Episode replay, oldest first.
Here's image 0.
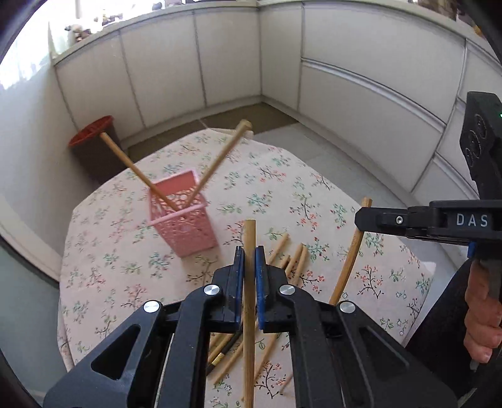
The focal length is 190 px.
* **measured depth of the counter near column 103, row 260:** 27.1 cm.
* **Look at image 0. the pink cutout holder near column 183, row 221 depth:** 22.3 cm.
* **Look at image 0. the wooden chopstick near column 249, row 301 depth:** 11.0 cm.
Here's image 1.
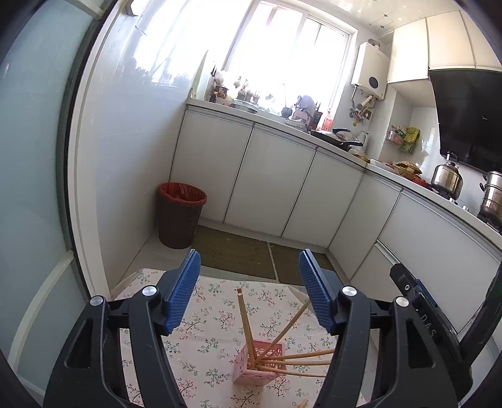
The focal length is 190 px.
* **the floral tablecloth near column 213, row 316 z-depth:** 41.5 cm.
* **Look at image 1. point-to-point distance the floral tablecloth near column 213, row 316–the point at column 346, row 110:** 183.8 cm.
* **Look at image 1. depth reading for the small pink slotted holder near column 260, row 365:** 27.0 cm.
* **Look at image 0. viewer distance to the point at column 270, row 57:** 90.6 cm.
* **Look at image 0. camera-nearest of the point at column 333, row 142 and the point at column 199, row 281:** The point at column 199, row 281.
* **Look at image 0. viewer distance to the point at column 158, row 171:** 40.3 cm.
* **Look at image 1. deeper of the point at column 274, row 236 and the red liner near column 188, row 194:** The point at column 274, row 236.
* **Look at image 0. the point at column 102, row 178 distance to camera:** 76.2 cm.
